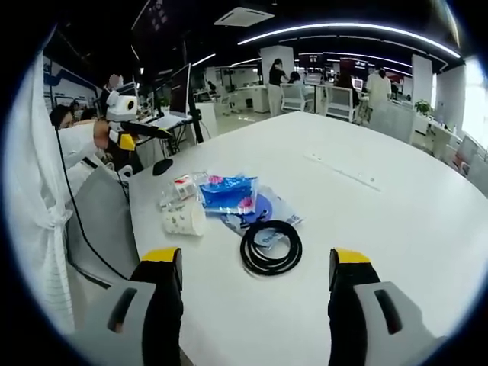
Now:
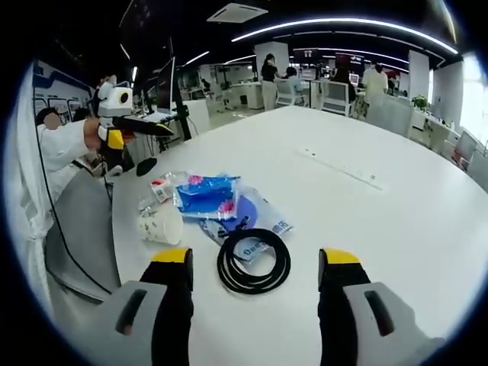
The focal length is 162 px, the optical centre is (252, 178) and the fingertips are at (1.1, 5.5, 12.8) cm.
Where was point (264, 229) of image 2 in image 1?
[280, 220]
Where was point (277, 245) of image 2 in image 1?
[291, 234]
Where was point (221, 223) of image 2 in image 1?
[241, 217]
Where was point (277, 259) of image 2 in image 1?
[291, 246]
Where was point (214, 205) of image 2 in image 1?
[235, 201]
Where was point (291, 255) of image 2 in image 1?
[302, 242]
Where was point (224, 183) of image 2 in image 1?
[243, 182]
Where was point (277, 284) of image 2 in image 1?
[291, 266]
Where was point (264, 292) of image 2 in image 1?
[281, 273]
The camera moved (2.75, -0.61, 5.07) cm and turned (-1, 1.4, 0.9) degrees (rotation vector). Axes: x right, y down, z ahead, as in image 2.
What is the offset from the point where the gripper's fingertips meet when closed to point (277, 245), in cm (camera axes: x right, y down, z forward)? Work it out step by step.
Same point in image 1: (291, 234)
Lens distortion: too large to triangulate
Estimated depth ≈ 22.2 cm
Right of the camera ≈ 3.8 cm
Down from the camera ≈ 10.0 cm
Offset = (right, down, depth) − fingertips = (3.8, 10.0, 22.2) − (1.1, 5.5, 12.8) = (2.7, 4.5, 9.4) cm
Between the fingers? no
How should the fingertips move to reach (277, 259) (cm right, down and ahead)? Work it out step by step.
Same point in image 1: (291, 246)
Lens distortion: too large to triangulate
Estimated depth ≈ 21.1 cm
Right of the camera ≈ 3.6 cm
Down from the camera ≈ 11.8 cm
Offset = (right, down, depth) − fingertips = (3.6, 11.8, 21.1) − (1.1, 5.5, 12.8) = (2.5, 6.3, 8.3) cm
Between the fingers? no
